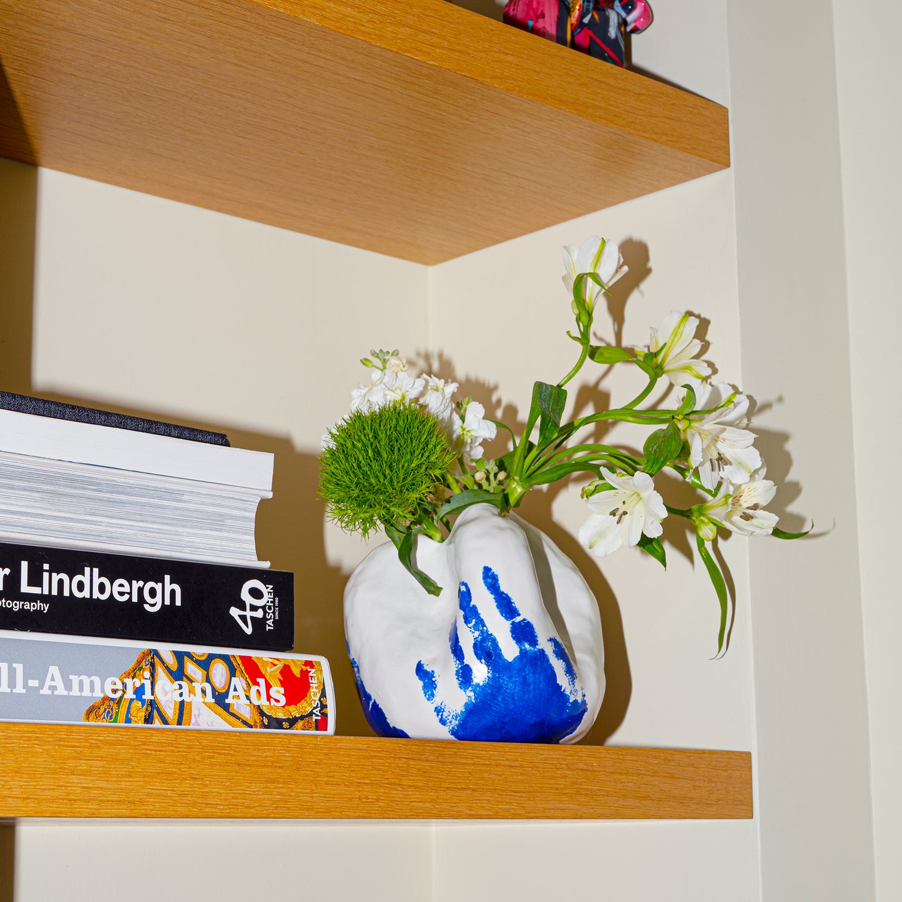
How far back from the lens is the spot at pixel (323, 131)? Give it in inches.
Approximately 37.2in.
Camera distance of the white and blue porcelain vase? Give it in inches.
I'd estimate 34.5in.
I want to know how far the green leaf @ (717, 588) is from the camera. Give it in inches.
About 36.4in.
